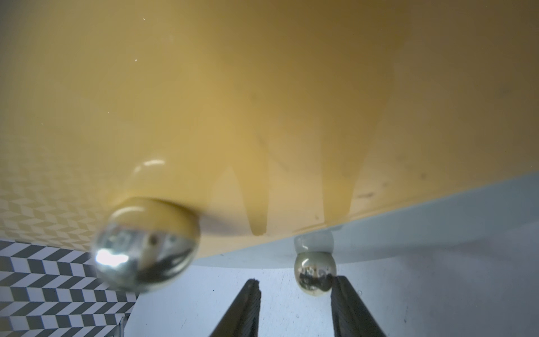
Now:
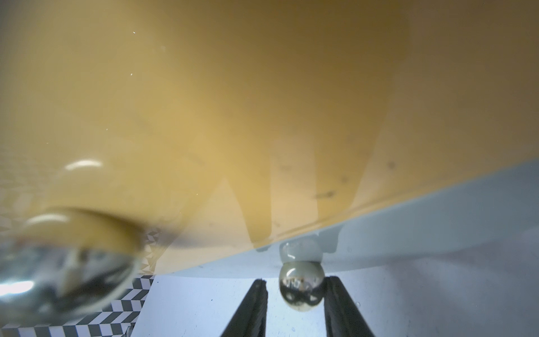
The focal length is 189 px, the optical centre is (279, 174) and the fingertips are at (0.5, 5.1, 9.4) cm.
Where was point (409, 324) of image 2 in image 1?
[407, 310]
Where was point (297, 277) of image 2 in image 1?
[311, 266]
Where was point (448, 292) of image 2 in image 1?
[446, 281]
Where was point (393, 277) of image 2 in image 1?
[394, 267]
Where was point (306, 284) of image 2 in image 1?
[321, 271]
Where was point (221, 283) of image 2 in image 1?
[224, 274]
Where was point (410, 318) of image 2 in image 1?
[408, 304]
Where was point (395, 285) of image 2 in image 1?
[397, 274]
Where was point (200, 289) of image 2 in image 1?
[203, 280]
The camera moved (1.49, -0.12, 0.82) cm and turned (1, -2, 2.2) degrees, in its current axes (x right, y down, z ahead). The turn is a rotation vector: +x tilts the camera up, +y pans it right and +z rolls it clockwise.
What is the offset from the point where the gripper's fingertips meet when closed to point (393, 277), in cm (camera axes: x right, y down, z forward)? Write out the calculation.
In image 1: (394, 267)
Lens distortion: small
Without the rotation = (394, 267) rotated by (-1, 2, -2.2) degrees = (408, 269)
Parallax in x = 408 - 393 = 15 px
Pixels from centre = 408 - 279 = 129 px
Depth = (focal length * move right - pixels from centre * move ahead) / parallax = (189 * 1.49 - 129 * 0.82) / 15 = (281.61 - 105.78) / 15 = 175.83 / 15 = 11.7 cm
Right of the camera ≈ 7.0 cm
Down from the camera ≈ 5.9 cm
Offset = (right, down, depth) - fingertips = (7.0, 5.9, 11.7) - (0.5, 5.1, 9.4) = (6.5, 0.8, 2.3) cm
Between the fingers? no
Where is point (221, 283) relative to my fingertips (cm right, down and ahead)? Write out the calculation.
In image 1: (224, 274)
Lens distortion: small
Without the rotation = (224, 274) rotated by (-1, 2, -2.2) degrees = (235, 279)
Parallax in x = 235 - 221 = 14 px
Pixels from centre = 235 - 279 = -44 px
Depth = (focal length * move right - pixels from centre * move ahead) / parallax = (189 * 1.49 - (-44) * 0.82) / 14 = (281.61 - (-36.08)) / 14 = 317.69 / 14 = 22.7 cm
Right of the camera ≈ -7.0 cm
Down from the camera ≈ 12.2 cm
Offset = (right, down, depth) - fingertips = (-7.0, 12.2, 22.7) - (0.5, 5.1, 9.4) = (-7.5, 7.1, 13.3) cm
Between the fingers? no
